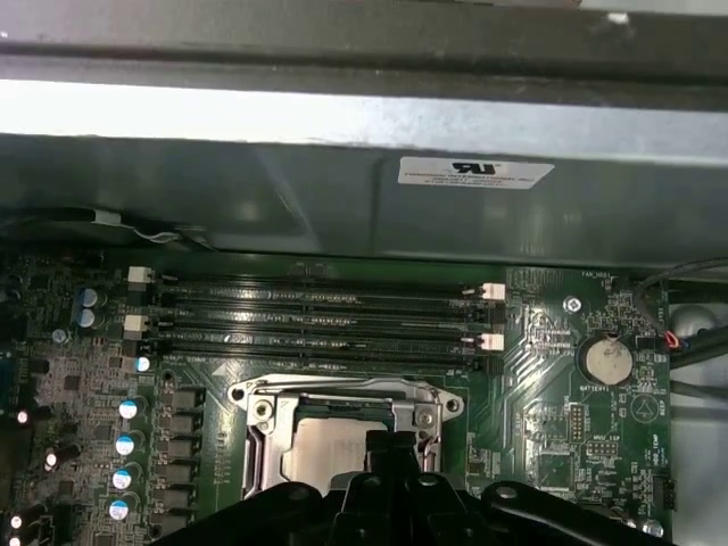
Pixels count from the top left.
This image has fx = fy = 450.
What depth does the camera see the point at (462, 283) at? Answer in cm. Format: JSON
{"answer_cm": 20.0}
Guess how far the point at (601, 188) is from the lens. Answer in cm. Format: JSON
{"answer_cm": 9.8}
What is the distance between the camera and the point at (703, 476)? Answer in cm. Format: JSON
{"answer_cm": 20.6}
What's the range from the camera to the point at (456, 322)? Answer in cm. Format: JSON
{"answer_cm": 19.7}
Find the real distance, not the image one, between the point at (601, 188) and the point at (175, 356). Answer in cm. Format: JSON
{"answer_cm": 17.7}
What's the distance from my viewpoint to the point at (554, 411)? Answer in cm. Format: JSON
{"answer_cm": 19.6}
